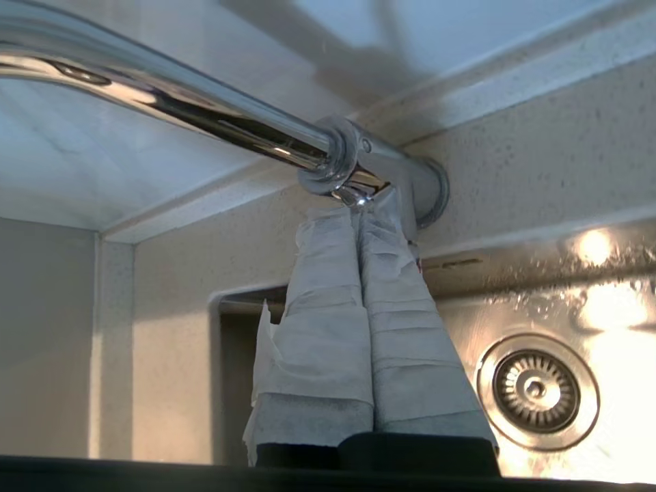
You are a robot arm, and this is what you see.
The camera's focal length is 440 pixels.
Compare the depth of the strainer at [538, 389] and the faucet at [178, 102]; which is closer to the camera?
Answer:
the faucet
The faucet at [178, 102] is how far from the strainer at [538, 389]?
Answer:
roughly 18.0 inches
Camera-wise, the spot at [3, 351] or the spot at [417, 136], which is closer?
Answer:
the spot at [417, 136]
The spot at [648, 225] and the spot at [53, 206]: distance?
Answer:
roughly 20.7 inches
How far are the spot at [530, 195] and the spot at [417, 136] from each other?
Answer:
roughly 3.6 inches
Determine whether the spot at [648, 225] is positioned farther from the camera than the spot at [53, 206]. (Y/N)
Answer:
N
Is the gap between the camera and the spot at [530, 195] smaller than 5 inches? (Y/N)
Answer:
N
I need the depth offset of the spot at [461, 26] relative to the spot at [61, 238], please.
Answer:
roughly -11.4 inches
